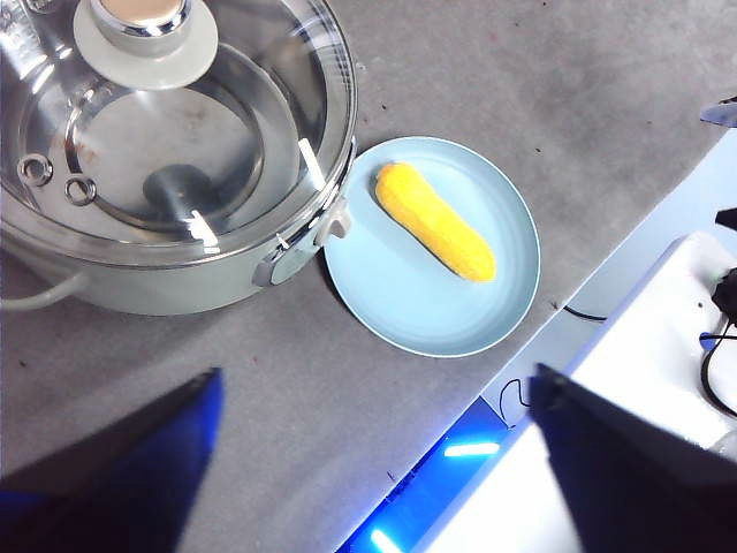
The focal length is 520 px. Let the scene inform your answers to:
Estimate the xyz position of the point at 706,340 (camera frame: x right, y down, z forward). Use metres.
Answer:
(0.323, 0.062, 0.516)

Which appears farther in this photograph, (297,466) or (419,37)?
(419,37)

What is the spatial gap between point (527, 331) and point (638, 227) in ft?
0.586

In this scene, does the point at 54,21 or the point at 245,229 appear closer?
the point at 245,229

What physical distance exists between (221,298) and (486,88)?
1.147ft

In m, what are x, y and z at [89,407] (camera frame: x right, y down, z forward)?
(-0.204, 0.092, 0.372)

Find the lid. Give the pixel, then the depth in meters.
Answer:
(172,138), 0.358 meters

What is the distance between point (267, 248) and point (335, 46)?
5.67 inches

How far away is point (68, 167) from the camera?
35.6cm

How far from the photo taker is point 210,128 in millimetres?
374

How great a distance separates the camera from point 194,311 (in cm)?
35.9

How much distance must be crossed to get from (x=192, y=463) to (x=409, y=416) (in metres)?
0.357

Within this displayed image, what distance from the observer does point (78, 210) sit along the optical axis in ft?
1.045

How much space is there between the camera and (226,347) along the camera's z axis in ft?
1.330

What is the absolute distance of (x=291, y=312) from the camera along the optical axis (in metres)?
0.425

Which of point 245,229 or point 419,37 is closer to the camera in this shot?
point 245,229

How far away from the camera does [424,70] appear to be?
519 mm

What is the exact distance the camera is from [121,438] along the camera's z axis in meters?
0.079
